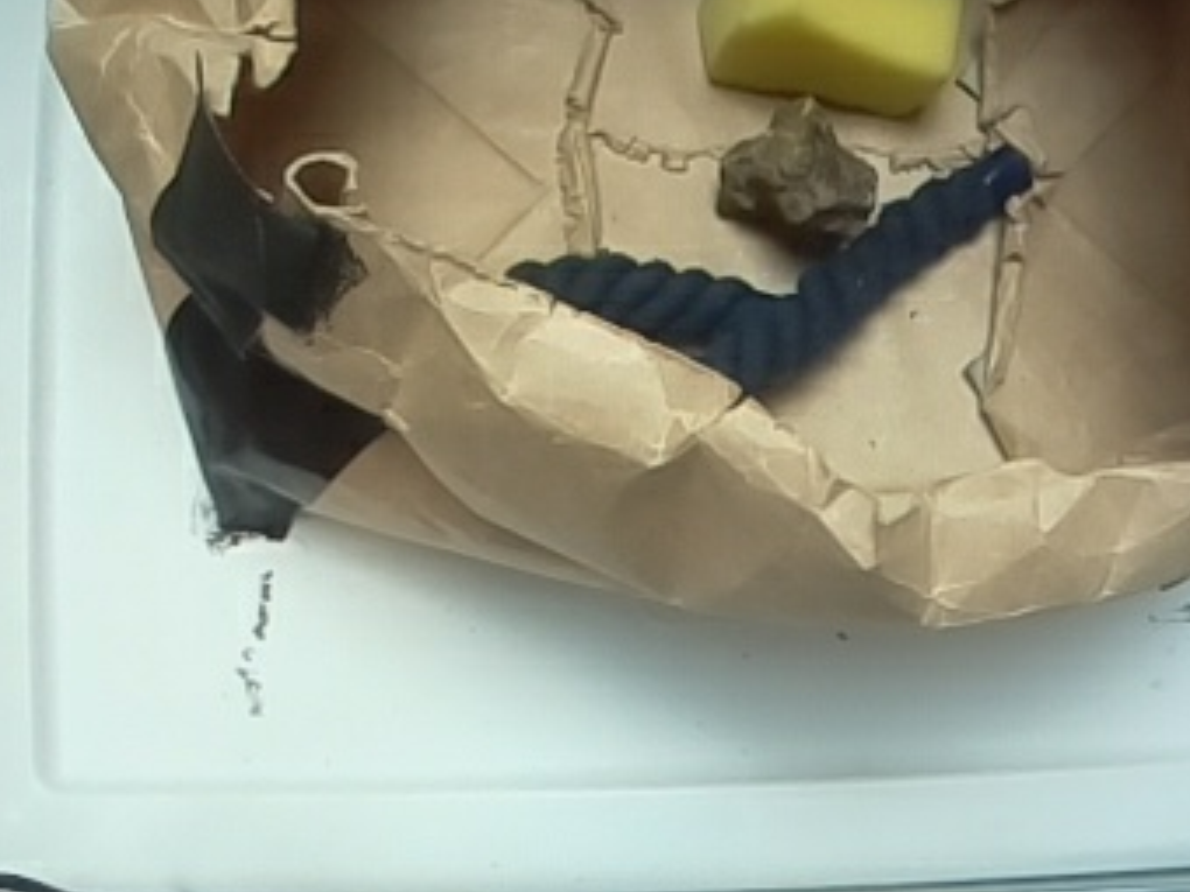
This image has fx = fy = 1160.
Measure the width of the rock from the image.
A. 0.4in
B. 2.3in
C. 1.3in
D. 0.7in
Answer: C.
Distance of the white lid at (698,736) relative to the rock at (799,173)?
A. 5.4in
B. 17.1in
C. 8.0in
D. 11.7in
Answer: A.
